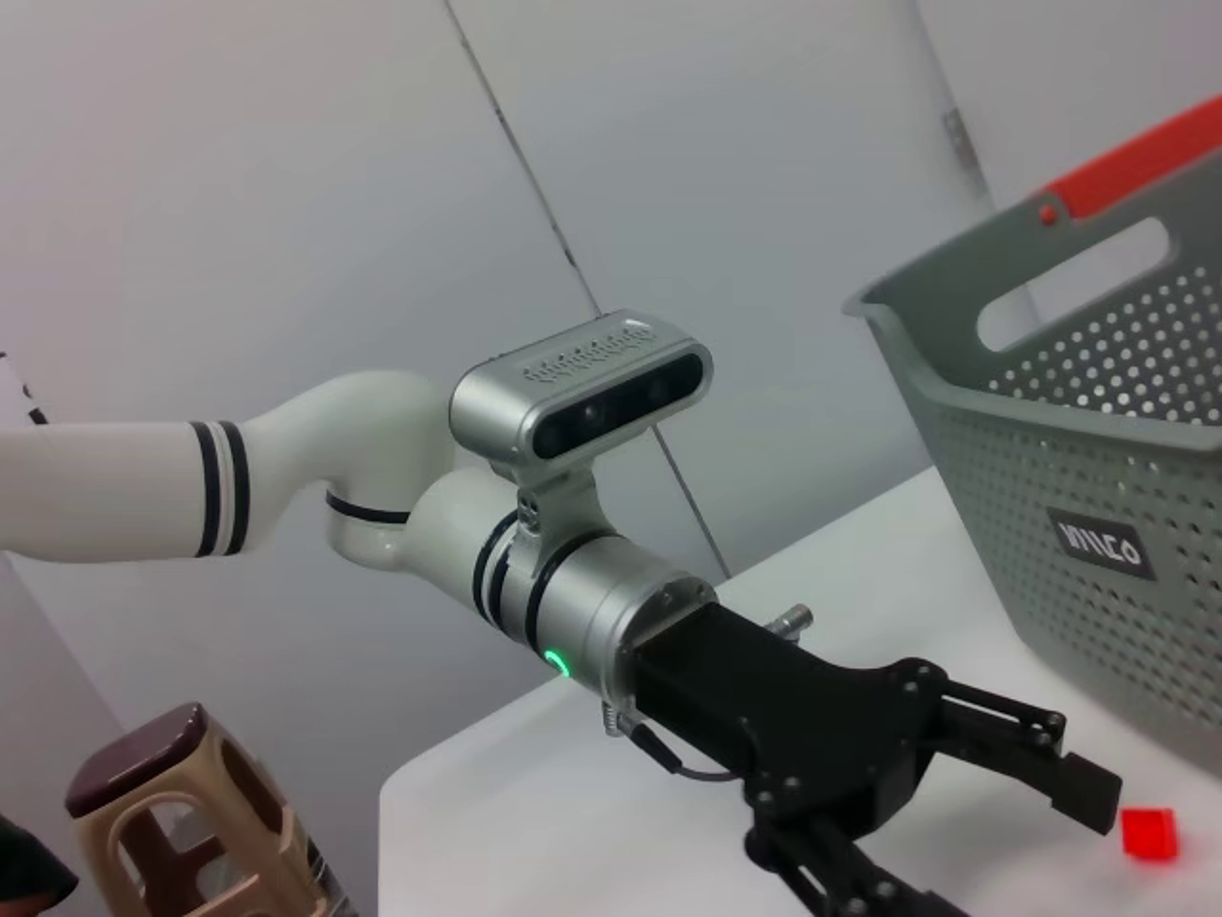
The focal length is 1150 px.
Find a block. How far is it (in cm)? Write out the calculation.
Pixel: (1146, 833)
Edge pixels: (1149, 807), (1149, 864)
Size in pixels = 864 - 807 = 57 px
Real size ≈ 1.9 cm
Depth = focal length · real size / size in pixels = 1150 · 1.9 / 57 = 38.3 cm
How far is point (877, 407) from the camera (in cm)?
89.1
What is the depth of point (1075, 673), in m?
0.51
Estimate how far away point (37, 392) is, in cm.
81.0
